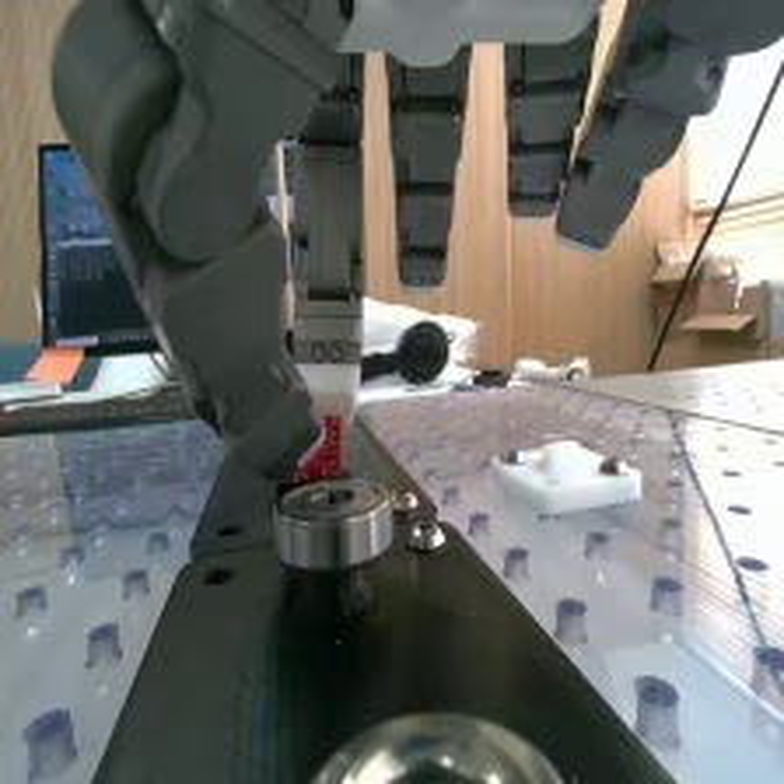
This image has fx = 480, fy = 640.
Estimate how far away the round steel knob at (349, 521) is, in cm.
8.9
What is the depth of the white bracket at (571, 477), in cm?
15.7
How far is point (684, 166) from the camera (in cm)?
314.4
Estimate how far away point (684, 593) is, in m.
0.108
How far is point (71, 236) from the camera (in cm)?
94.3
